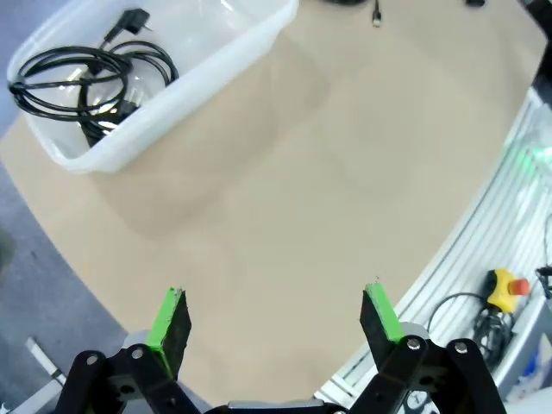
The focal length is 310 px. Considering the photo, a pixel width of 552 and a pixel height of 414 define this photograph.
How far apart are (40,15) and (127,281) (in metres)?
1.981

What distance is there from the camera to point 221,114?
1.293 feet

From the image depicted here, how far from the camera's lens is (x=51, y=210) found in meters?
0.350

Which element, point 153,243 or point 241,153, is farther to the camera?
point 241,153

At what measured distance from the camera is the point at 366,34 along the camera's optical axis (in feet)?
1.441

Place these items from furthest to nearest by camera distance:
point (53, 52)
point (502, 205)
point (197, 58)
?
1. point (502, 205)
2. point (197, 58)
3. point (53, 52)

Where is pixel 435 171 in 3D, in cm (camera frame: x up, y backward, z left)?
(6.3, -43.3, -24.3)

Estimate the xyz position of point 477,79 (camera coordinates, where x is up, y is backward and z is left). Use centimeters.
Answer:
(25.2, -46.9, -38.3)

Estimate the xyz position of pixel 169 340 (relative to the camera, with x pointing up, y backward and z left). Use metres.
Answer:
(-0.048, -0.107, 0.040)

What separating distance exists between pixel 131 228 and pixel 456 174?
1.581 ft

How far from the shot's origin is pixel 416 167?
16.85 inches

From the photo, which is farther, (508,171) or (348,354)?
(508,171)

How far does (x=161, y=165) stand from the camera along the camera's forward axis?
377 mm

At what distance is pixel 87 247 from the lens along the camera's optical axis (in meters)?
0.354

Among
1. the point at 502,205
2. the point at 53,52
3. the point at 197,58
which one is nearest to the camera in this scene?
the point at 53,52

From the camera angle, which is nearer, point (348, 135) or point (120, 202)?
point (120, 202)

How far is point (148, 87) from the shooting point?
1.217 feet

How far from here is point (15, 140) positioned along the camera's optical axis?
0.348m

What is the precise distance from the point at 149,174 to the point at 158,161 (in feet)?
0.065

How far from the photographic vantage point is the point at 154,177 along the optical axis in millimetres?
375

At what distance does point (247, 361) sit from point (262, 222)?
0.596ft

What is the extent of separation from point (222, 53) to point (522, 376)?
3.003 feet

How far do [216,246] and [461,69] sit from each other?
52.5 cm
